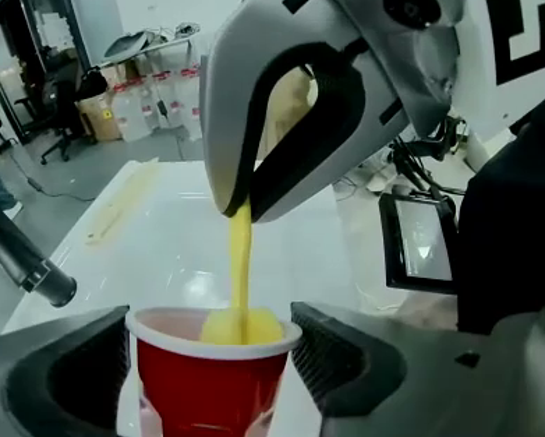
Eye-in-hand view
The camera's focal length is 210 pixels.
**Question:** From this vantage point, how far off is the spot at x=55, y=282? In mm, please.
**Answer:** Around 150 millimeters.

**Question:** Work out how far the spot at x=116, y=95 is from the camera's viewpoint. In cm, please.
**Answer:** Maybe 131.0 centimeters.

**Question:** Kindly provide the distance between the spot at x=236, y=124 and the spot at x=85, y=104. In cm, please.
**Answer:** The distance is about 234.7 centimeters.

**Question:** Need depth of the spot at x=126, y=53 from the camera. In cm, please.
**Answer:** Estimated at 106.9 centimeters.

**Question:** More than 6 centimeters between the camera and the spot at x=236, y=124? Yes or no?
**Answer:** Yes

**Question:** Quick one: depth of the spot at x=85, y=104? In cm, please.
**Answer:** That's 130.8 centimeters.

